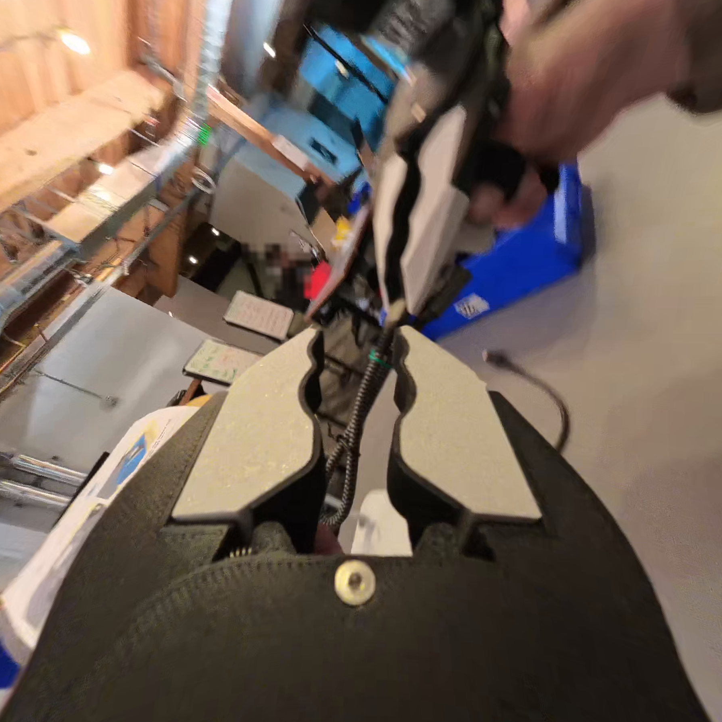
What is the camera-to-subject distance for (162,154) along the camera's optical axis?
3.490 metres

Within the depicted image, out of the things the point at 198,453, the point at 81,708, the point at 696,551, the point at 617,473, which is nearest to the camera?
the point at 81,708

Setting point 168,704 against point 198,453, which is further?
point 198,453

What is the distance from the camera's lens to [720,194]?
28.4 cm

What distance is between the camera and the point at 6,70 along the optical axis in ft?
7.651

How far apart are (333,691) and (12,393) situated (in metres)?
5.034

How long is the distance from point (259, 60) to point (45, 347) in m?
4.007

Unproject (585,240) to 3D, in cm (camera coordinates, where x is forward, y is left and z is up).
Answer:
(39.1, -26.8, 14.5)

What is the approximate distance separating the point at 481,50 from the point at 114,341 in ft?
16.647

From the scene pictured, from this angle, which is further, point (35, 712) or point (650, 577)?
point (650, 577)

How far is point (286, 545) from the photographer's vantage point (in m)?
0.057

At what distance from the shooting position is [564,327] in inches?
14.06

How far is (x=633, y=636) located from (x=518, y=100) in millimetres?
221

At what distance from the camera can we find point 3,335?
291.7cm

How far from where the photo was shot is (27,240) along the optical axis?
3.150 meters

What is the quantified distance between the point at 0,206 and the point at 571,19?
375.0 cm

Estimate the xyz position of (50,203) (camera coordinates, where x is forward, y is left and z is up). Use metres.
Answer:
(3.328, 3.251, 1.648)

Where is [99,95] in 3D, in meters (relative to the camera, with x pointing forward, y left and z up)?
(3.091, 2.548, 2.590)

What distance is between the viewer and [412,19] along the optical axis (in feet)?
0.565

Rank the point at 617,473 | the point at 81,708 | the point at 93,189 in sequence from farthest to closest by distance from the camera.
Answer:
the point at 93,189
the point at 617,473
the point at 81,708

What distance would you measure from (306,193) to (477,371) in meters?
2.477

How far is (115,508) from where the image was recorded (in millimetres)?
63

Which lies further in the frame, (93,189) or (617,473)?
(93,189)
